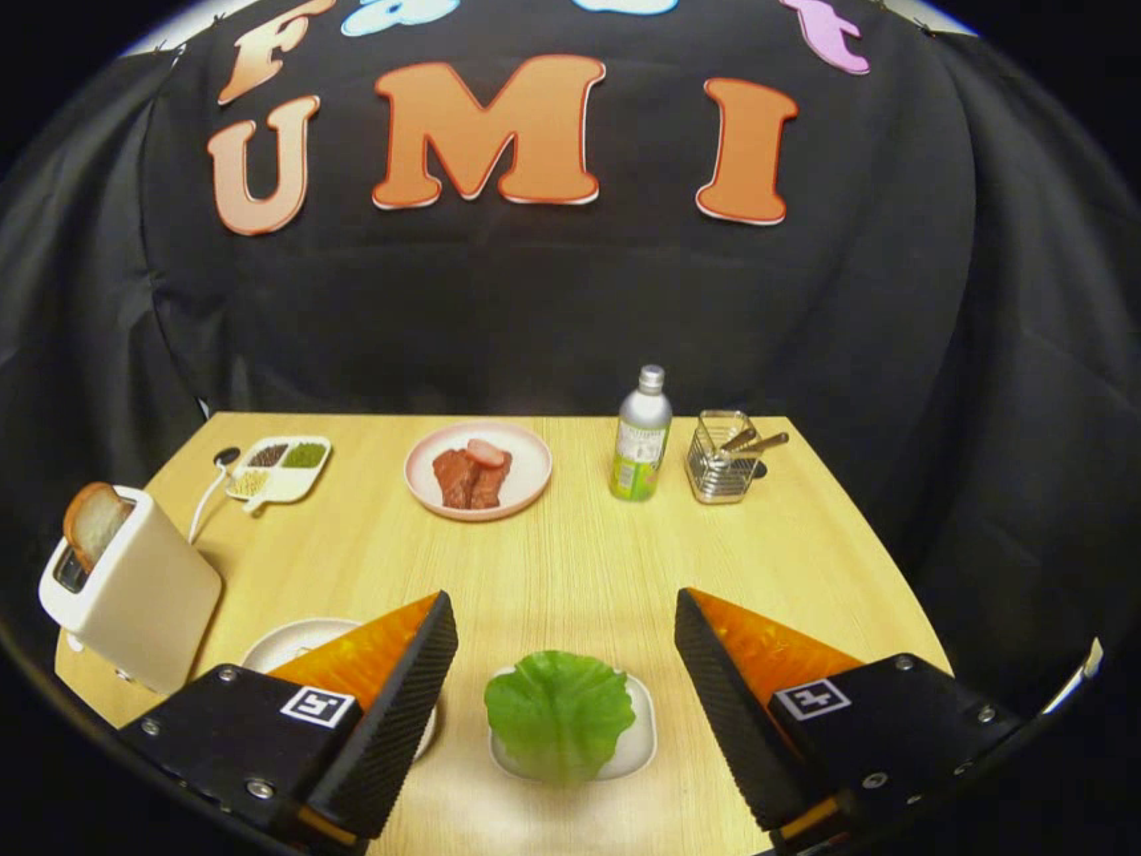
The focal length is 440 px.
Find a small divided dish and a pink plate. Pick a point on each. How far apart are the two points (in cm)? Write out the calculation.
Small divided dish: pixel (280, 467), depth ≈ 58.6 cm
Pink plate: pixel (530, 468), depth ≈ 63.7 cm
Offset across the image ≈ 40.2 cm
Depth offset = 63.7 − 58.6 = 5.1 cm
Straight-line distance = √(offset across the image² + depth offset²) = √(40.2² + 5.1²) = 40.5 cm
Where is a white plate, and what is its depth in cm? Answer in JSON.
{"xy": [294, 643], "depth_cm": 32.0}
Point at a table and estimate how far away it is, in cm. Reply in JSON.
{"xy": [579, 566], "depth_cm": 48.0}
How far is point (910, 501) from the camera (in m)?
0.827
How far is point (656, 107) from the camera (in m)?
0.509
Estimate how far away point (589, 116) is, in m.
0.526
